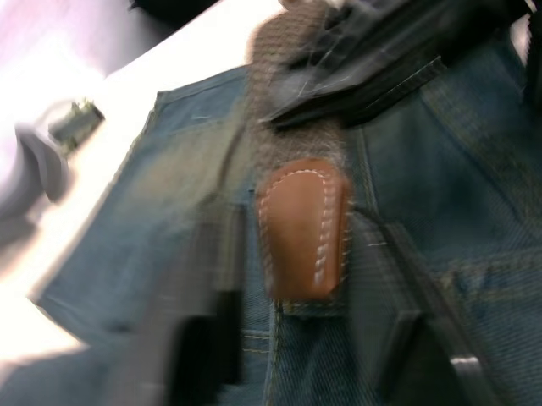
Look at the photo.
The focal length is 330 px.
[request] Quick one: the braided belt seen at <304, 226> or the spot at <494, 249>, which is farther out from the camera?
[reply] The spot at <494, 249>.
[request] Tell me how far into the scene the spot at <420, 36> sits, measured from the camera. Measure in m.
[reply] 0.095 metres.
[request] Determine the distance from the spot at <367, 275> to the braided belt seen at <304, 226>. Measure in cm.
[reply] 2.2 centimetres.
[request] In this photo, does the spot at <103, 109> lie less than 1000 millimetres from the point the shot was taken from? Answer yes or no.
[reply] Yes.
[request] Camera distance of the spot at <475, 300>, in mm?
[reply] 112 millimetres.
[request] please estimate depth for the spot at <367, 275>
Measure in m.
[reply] 0.073 metres.
